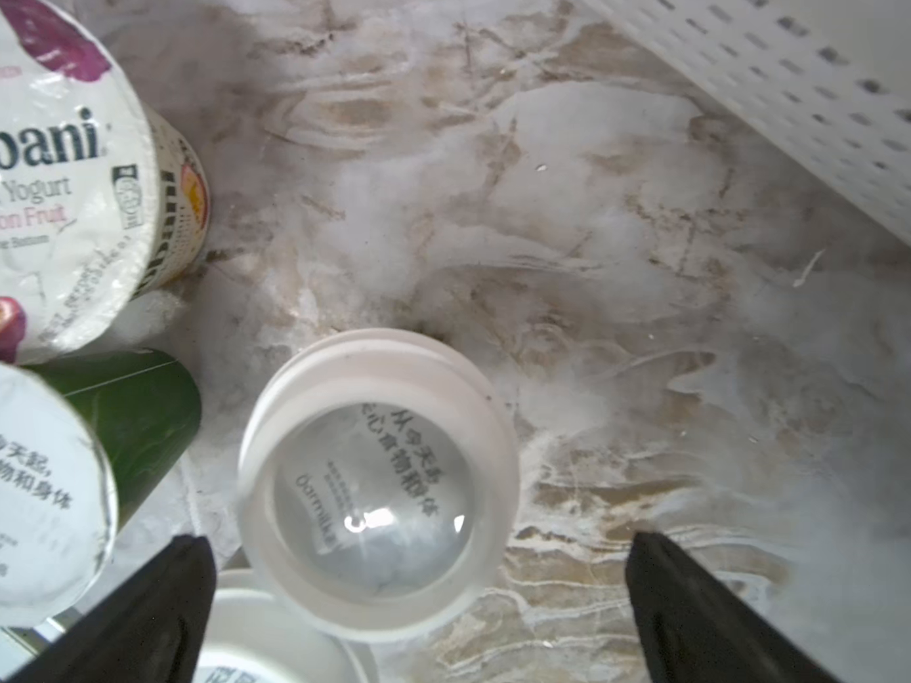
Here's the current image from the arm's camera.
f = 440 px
fingertip approach distance the Chobani tub @ 14,196 (centimeters): 5.9
the Chobani tub @ 14,196 side relative to gripper (left/right): left
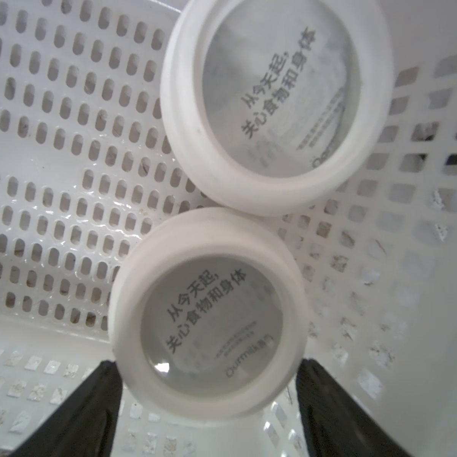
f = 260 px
fingertip approach distance the small white plastic yogurt cup @ 296,124 (centimeters): 1.7
the small white plastic yogurt cup @ 296,124 side relative to gripper (left/right): right
